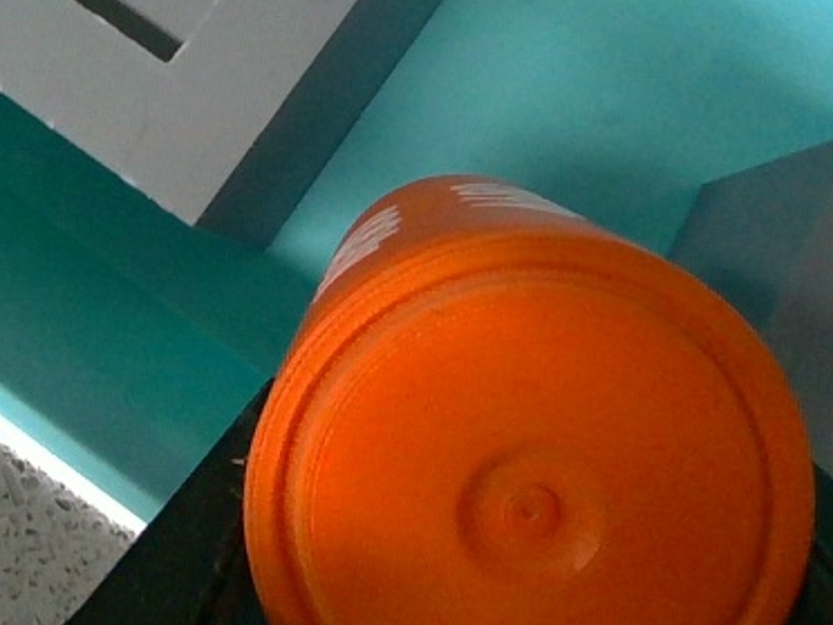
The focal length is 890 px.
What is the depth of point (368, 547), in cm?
7.0
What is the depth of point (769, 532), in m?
0.07
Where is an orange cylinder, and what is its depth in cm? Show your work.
Position in the image: (527, 509)
Edge pixels: (276, 380), (782, 619)
Span in the image = sqrt((782 - 276)^2 + (619 - 380)^2) = 560 px
Actual span: about 4.4 cm
Depth = focal length * actual span / span in the image = 890 * 4.4 / 560 = 7.0 cm
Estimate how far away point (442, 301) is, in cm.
6.9
